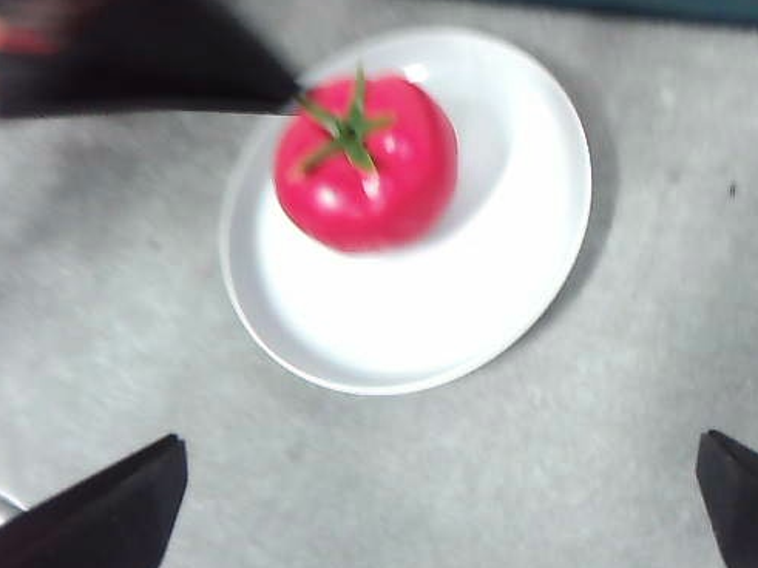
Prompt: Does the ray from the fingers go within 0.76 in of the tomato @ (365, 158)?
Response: No.

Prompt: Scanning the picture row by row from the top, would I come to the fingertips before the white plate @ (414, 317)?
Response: No.

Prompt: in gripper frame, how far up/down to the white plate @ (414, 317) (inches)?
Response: 2.3 in down.

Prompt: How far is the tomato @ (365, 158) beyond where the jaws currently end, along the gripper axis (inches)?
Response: Approx. 7.3 in.

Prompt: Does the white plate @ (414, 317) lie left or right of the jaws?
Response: Left.

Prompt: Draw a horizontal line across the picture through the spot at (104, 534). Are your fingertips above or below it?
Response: Above.

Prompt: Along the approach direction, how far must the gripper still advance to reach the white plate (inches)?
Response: Approx. 7.6 in.

